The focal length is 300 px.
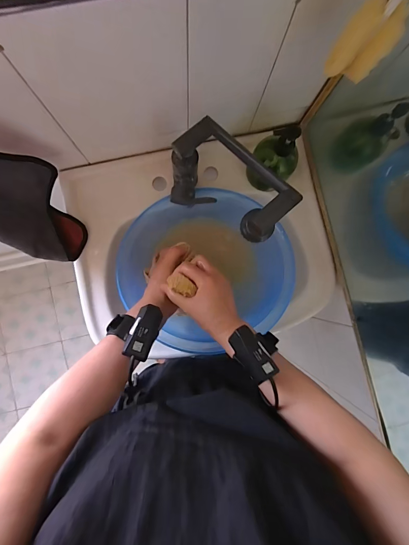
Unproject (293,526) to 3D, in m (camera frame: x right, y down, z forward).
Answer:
(0.059, 0.170, 0.200)

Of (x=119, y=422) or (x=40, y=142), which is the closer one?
(x=119, y=422)

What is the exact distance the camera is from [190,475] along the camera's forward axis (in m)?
0.238

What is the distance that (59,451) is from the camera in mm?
304

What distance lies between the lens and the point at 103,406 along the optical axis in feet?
1.183

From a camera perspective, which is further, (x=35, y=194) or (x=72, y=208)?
(x=72, y=208)

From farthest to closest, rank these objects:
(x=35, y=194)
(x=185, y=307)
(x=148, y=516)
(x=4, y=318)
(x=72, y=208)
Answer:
(x=4, y=318) > (x=72, y=208) > (x=35, y=194) > (x=185, y=307) > (x=148, y=516)

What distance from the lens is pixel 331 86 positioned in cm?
48.7

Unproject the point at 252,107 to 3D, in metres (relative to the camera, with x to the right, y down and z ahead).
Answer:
(0.084, -0.289, 0.523)

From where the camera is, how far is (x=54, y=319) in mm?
1363

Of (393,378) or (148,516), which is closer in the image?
(148,516)

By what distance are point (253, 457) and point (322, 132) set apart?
1.890 feet

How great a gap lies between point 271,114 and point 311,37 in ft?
0.596

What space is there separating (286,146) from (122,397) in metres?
0.487

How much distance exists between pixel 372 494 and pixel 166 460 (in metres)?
0.185

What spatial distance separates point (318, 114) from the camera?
56.2cm

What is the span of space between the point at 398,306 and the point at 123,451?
0.466m

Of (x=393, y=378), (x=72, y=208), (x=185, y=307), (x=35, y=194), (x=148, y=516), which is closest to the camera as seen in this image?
(x=148, y=516)

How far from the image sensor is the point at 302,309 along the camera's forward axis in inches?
24.67

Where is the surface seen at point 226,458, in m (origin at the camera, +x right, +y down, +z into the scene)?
(0.019, 0.160, 0.255)

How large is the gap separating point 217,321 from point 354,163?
0.428 metres

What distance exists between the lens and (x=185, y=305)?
0.445 meters

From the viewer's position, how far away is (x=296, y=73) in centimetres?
45.0
